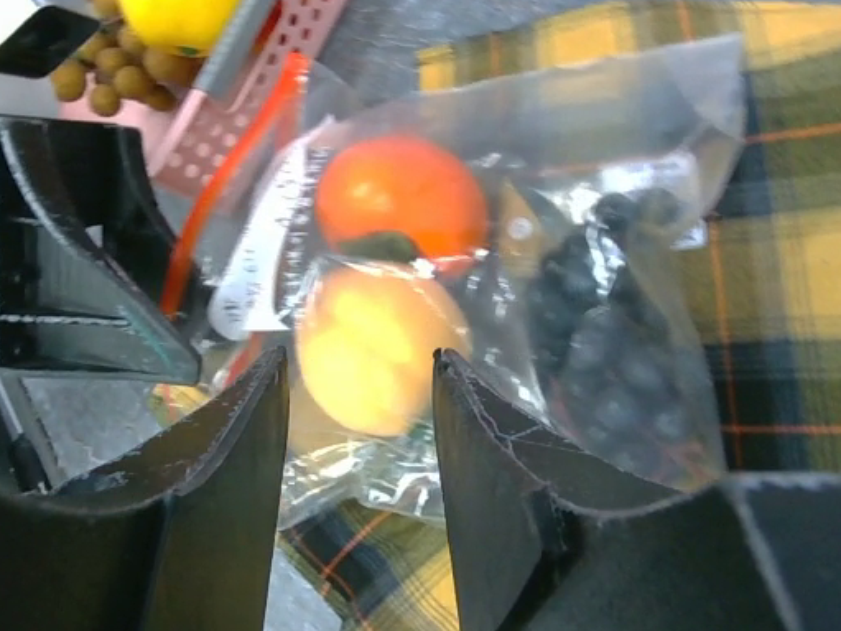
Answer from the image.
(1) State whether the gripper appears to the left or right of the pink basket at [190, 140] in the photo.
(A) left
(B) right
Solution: (B) right
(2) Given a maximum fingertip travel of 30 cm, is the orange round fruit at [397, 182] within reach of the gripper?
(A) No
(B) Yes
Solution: (B) Yes
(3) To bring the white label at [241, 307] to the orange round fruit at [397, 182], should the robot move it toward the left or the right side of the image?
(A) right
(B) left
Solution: (A) right
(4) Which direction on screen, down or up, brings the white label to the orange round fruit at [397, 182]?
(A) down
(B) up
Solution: (B) up
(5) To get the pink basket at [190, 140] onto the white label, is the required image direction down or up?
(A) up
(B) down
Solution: (B) down
